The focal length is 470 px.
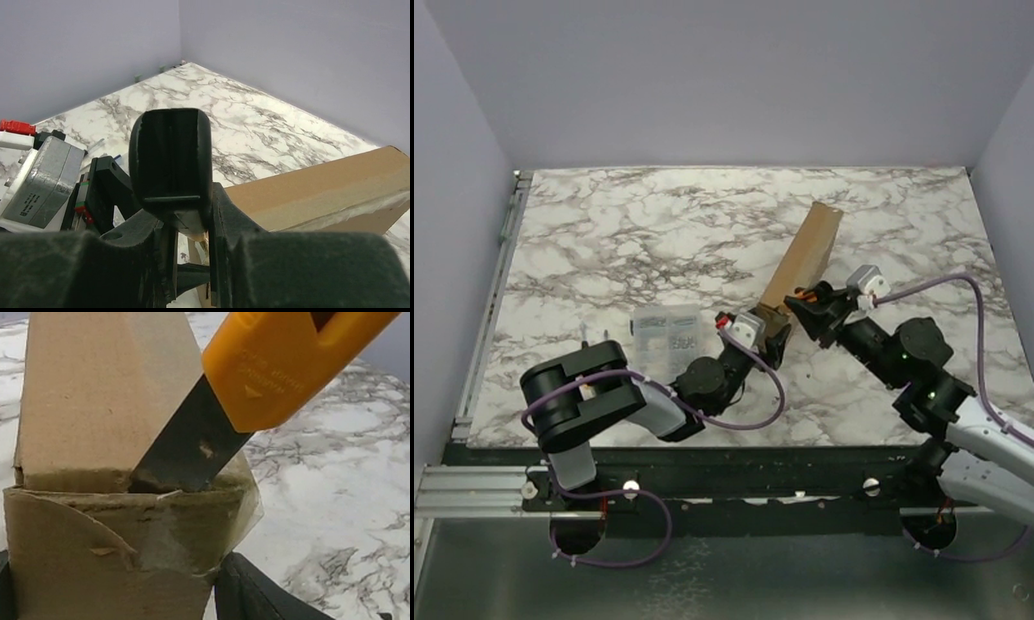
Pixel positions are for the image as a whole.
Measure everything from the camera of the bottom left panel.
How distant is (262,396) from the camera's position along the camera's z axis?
9.3 centimetres

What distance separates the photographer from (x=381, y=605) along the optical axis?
334 mm

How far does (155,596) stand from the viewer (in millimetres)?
138

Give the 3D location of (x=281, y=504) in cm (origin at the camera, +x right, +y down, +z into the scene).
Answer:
(6.3, 3.3, 40.1)

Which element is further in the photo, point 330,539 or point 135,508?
point 330,539

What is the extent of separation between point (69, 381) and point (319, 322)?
0.09 metres

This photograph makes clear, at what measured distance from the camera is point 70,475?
11.4 centimetres

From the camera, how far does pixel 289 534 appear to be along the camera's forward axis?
37.4 centimetres

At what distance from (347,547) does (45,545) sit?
301 millimetres

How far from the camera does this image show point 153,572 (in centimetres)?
13.1

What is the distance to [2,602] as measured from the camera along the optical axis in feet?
0.38

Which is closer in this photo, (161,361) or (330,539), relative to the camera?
(161,361)

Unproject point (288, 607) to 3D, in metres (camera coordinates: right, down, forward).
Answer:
(0.017, 0.029, 0.098)

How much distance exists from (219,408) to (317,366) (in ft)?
0.07

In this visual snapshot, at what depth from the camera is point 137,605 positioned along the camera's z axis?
139mm

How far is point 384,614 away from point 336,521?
89mm

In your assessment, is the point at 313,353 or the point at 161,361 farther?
the point at 161,361

